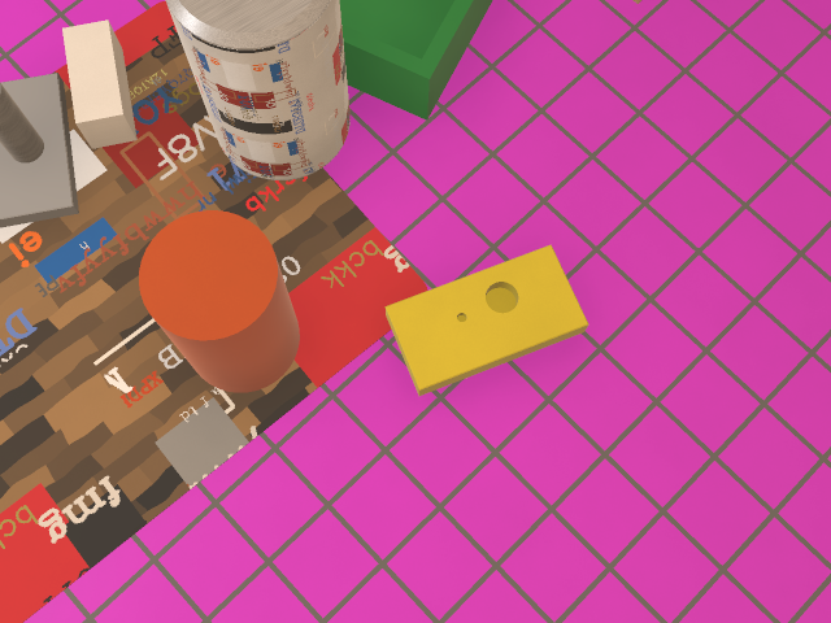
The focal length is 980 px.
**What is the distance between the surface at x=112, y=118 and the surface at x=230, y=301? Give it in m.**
0.15

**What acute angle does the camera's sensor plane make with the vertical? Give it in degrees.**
72

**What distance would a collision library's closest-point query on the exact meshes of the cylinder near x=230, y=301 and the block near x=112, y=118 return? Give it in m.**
0.09

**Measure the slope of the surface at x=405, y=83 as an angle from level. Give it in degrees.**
90

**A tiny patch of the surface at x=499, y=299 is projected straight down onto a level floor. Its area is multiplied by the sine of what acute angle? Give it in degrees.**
90

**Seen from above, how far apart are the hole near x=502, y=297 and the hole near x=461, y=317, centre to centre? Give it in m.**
0.02

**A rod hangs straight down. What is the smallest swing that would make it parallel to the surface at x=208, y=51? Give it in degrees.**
0

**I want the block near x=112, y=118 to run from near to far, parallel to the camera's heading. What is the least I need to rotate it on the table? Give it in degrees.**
16

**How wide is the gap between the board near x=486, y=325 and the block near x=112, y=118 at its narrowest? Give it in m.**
0.15

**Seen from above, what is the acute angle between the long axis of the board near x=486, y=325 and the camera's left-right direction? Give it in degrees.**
22

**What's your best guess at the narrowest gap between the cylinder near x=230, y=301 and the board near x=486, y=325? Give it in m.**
0.04

